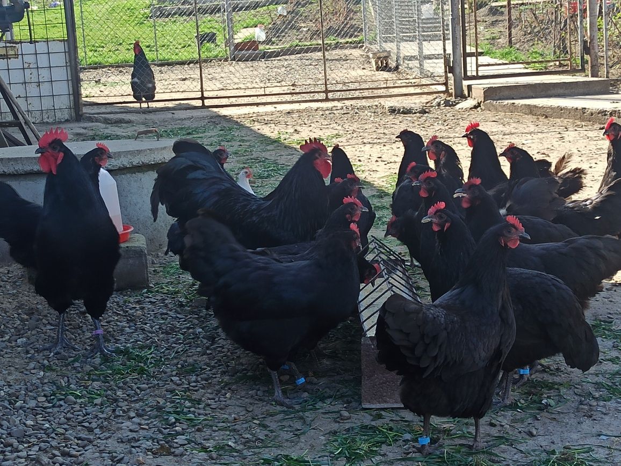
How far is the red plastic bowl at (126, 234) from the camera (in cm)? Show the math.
Endpoints: (128, 224), (120, 243)
Real size ~ 17.5 cm
Size in the image = sqrt((128 - 120)**2 + (243 - 224)**2) = 21 px
Focal length ~ 710 px
Depth = focal length * real size / size in the image = 710 * 17.5 / 21 = 591.7 cm
